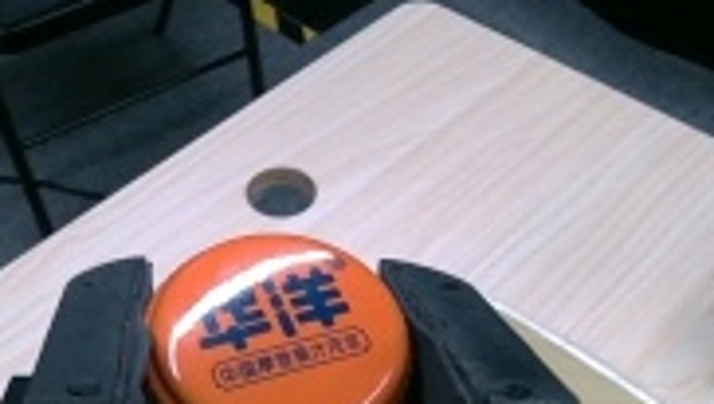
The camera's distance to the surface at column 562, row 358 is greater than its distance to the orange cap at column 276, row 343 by 271 millimetres.
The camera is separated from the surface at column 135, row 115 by 1591 millimetres.
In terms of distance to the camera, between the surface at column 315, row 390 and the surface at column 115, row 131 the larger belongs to the surface at column 115, row 131.
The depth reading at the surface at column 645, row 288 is 569 millimetres.
